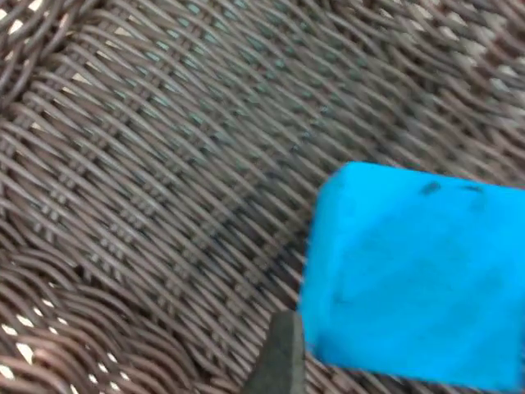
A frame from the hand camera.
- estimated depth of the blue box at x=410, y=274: 4.6 in
